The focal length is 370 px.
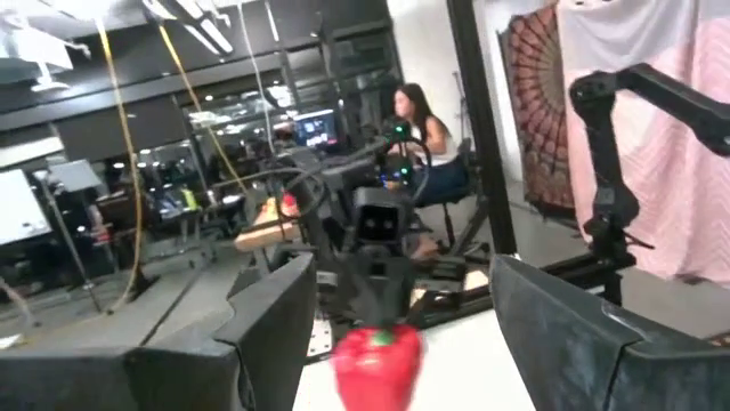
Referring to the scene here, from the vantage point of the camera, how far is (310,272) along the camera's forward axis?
0.096m

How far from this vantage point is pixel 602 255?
0.795m

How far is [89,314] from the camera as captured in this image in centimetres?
356.1

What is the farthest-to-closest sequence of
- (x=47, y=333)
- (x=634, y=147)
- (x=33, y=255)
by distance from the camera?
(x=33, y=255), (x=47, y=333), (x=634, y=147)

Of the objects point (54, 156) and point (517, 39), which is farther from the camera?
point (54, 156)

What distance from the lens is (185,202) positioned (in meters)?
3.677

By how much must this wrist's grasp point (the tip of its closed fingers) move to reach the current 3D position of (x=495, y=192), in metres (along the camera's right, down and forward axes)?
(0.233, -0.051, 0.598)

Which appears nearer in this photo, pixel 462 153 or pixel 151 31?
pixel 462 153

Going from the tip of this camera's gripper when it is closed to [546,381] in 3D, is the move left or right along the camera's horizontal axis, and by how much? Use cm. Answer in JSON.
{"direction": "right", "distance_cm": 2.8}

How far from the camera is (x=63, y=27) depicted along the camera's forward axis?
11.698 ft

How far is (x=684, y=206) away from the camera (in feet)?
6.317

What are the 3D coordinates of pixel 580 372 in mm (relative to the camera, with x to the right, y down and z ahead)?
(39, 30, 67)

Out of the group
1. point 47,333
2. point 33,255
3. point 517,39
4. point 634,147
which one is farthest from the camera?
point 33,255

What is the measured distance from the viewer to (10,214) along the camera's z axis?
3441 mm

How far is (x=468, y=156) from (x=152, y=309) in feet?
10.178

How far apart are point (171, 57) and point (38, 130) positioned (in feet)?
4.975

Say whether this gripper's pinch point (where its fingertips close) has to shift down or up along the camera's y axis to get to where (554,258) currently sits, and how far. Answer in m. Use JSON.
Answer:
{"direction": "down", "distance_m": 0.323}

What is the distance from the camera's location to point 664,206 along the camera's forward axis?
2.019 metres

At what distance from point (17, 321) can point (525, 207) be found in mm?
5111

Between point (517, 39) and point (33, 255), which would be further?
point (33, 255)

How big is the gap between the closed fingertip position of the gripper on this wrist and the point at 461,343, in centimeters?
63.9

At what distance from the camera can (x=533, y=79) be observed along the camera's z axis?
284.5 centimetres

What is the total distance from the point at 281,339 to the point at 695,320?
241.5 cm

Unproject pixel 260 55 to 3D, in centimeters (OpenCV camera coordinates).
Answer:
(-113.8, -161.5, 386.7)

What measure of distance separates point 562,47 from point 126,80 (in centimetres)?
404.0

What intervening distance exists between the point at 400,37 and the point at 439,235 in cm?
252.9

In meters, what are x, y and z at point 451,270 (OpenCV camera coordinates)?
(0.086, 0.063, 0.385)
